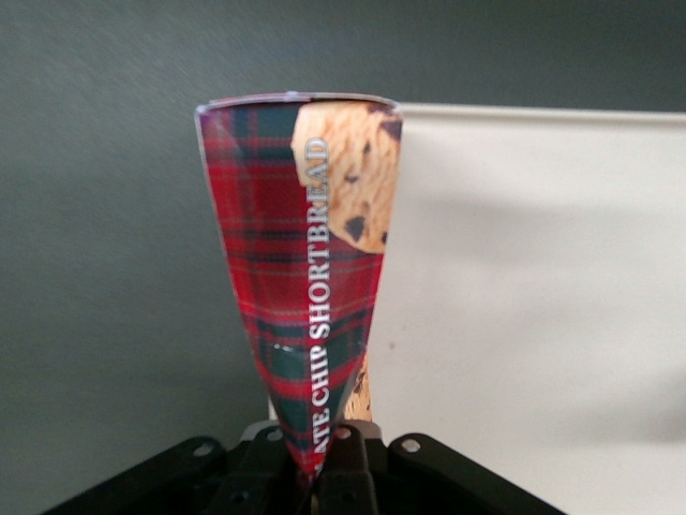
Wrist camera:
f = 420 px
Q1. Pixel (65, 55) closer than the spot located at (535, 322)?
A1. Yes.

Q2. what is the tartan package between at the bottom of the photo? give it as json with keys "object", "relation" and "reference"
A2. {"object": "tartan package", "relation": "between", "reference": "black gripper fingers"}

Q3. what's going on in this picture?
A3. a black gripper is holding a red tartan shortbread package, with a dark grey surface and a plain whitish one behind it.

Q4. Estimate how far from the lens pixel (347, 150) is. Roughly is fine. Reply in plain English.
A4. From the lens, pixel (347, 150) is about 93 millimeters away.

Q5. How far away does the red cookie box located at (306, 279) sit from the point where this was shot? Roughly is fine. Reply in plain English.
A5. The estimated depth of the red cookie box located at (306, 279) from the camera is 99 millimeters.

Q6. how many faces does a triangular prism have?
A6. a triangular prism has five faces.

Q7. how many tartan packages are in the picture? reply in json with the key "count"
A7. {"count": 1}

